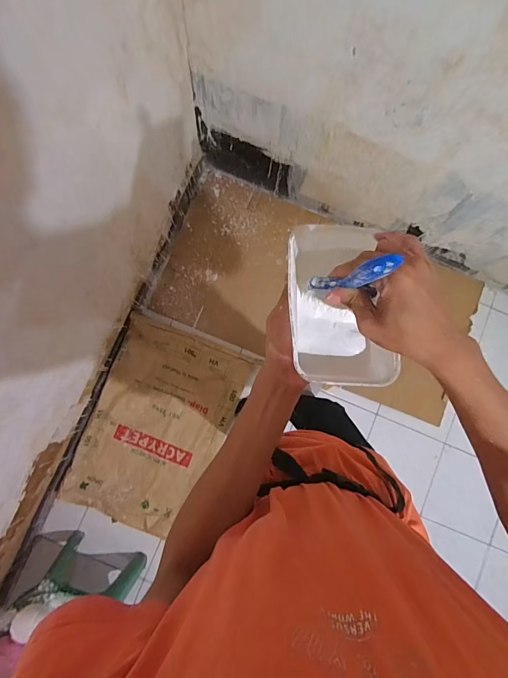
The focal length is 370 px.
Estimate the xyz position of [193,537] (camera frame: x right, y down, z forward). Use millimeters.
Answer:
(-64, 211, 387)

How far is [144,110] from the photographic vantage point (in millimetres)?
891

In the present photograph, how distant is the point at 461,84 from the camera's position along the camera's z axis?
2.603 ft

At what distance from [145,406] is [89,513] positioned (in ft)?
1.448

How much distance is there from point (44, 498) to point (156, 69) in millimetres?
1388

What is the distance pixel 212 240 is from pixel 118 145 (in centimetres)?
65.5

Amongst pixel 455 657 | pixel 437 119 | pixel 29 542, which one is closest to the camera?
pixel 455 657

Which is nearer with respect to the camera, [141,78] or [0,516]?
[141,78]

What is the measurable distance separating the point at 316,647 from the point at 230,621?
0.197 feet

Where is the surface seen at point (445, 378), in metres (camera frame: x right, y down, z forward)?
(0.173, 0.035, 0.329)

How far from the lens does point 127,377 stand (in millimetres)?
1385

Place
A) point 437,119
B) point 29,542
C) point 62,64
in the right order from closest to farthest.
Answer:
point 62,64 < point 437,119 < point 29,542

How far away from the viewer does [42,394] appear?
962 millimetres

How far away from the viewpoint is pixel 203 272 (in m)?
1.454

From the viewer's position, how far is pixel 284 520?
35.8cm

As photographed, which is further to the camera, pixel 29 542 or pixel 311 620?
pixel 29 542

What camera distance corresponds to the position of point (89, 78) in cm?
64.4

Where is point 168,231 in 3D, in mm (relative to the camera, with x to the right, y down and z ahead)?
(-325, -411, 1398)

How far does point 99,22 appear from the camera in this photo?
61.8cm

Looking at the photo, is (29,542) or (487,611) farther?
(29,542)

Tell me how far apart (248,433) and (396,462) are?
120.9 cm

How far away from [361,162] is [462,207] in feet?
1.156

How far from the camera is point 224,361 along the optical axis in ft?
4.594
